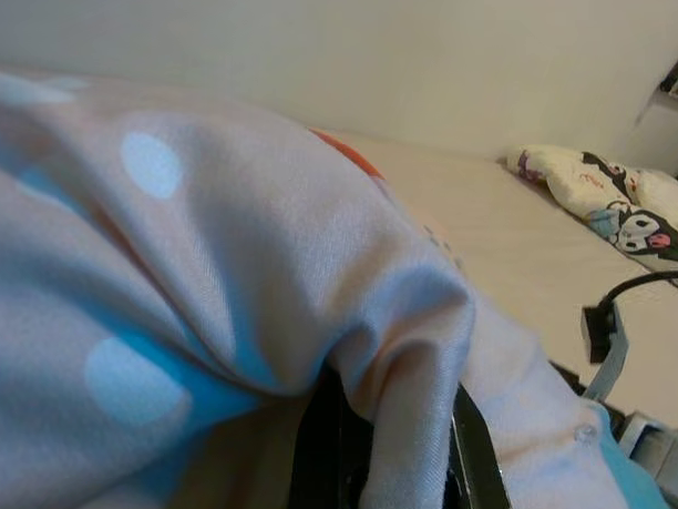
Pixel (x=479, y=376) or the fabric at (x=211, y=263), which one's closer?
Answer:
The fabric at (x=211, y=263).
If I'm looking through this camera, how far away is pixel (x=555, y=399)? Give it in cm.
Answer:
13 centimeters.
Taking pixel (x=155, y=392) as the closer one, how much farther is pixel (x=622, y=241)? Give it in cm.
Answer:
93 centimeters.
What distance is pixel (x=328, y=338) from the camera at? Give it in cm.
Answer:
7 centimeters.
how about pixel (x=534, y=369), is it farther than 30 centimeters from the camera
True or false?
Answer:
False.
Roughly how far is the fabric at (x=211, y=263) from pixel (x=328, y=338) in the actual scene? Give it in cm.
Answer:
2 centimeters.
